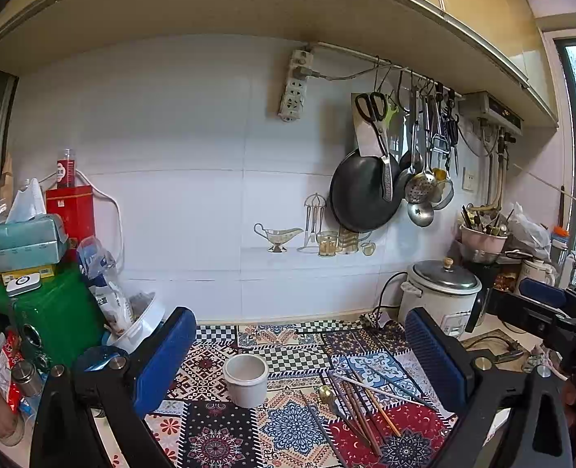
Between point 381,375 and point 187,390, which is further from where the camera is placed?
point 381,375

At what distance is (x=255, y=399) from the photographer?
1.396 ft

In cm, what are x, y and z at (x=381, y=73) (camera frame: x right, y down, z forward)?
(27.3, -48.6, 61.0)

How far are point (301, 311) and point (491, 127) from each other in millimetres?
1006

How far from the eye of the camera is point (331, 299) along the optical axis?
758 millimetres

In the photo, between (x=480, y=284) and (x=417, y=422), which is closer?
(x=417, y=422)

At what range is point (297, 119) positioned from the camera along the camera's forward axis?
0.600 meters

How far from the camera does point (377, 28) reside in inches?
15.90

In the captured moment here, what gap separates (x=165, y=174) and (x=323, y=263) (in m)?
0.497

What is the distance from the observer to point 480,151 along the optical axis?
0.760 meters

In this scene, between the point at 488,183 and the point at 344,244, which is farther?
the point at 488,183

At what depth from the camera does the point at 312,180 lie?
654mm

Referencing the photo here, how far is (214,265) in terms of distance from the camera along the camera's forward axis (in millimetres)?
649

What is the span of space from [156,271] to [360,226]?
22.55 inches

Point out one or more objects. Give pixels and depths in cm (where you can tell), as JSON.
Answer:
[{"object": "gold spoon", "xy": [325, 392], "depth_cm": 47.4}, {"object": "rice cooker", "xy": [438, 294], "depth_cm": 58.7}, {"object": "green box", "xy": [50, 314]}, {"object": "small white cup", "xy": [245, 379]}, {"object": "patterned cloth", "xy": [226, 449]}]

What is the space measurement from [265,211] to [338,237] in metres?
0.224

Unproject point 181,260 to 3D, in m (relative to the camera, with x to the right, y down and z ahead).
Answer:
(-0.284, 0.070, 0.626)

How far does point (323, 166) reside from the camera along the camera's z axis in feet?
2.137
